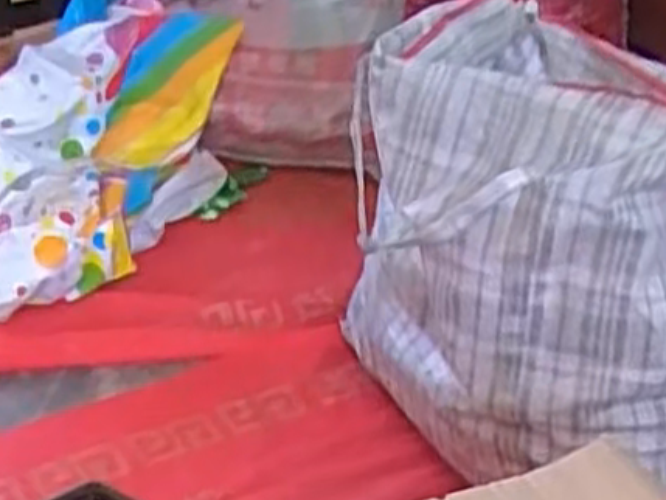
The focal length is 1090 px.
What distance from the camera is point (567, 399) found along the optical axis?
0.956 m

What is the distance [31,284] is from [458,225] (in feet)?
2.134

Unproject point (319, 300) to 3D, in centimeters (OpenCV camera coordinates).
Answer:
(-2.0, 6.7, 144.5)

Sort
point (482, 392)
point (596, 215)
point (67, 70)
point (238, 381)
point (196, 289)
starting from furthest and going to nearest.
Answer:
1. point (67, 70)
2. point (196, 289)
3. point (238, 381)
4. point (482, 392)
5. point (596, 215)

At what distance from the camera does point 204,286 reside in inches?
57.54

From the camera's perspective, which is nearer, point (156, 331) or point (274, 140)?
point (156, 331)

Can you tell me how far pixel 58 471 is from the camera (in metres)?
1.181

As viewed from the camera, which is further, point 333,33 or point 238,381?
point 333,33

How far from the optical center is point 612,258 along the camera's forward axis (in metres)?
0.889

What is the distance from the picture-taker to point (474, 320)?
0.952 metres

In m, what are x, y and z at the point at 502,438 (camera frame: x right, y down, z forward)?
(0.151, 0.170, 1.001)

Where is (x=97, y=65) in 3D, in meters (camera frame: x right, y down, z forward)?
(-0.373, -0.291, 1.694)

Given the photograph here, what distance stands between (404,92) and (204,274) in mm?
604

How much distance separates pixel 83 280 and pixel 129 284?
67mm

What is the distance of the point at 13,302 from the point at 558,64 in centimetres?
71.8

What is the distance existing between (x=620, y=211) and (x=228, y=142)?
3.203ft

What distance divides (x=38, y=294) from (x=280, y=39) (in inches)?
29.32

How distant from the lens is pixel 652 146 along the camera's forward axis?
867 mm

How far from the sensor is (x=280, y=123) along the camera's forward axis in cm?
172.0

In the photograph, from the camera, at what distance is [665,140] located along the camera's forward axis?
0.868 meters

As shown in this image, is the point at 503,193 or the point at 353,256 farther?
the point at 353,256

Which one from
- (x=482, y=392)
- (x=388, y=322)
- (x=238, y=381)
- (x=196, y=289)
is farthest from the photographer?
(x=196, y=289)

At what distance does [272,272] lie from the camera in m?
1.475
